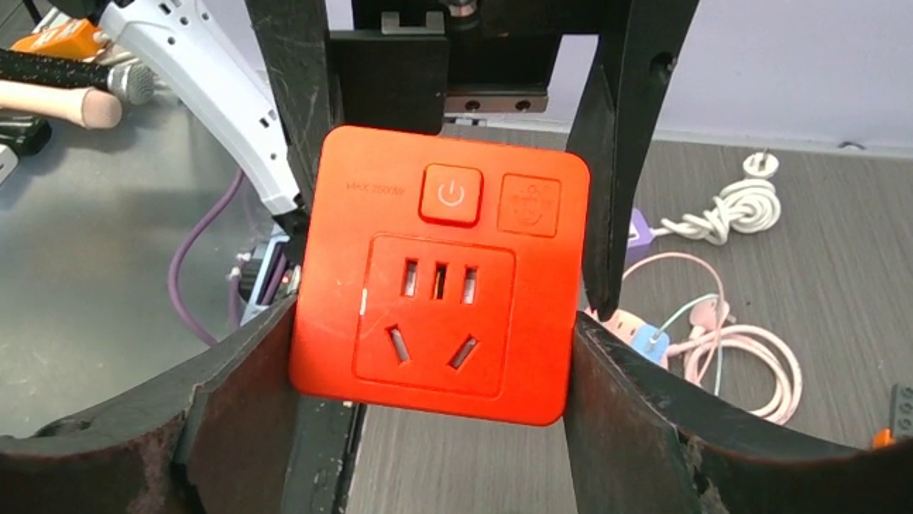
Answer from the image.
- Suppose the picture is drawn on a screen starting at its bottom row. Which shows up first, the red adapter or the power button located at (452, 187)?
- The red adapter
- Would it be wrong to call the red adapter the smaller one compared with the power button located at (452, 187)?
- Yes
